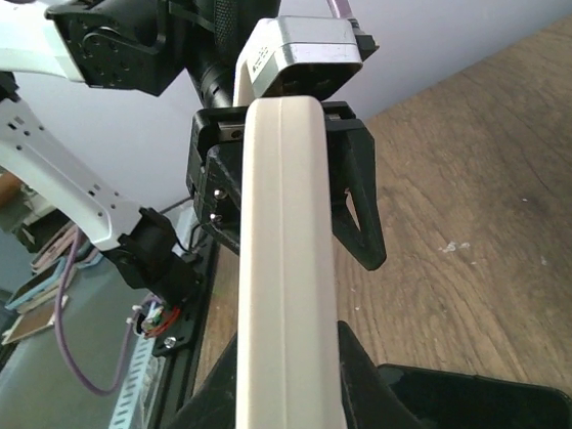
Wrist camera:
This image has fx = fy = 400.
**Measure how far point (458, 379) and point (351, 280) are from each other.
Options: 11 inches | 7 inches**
7 inches

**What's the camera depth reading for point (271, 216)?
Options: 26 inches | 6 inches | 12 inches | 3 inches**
3 inches

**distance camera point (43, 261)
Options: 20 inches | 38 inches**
38 inches

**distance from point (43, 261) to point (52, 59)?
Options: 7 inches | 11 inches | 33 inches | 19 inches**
33 inches

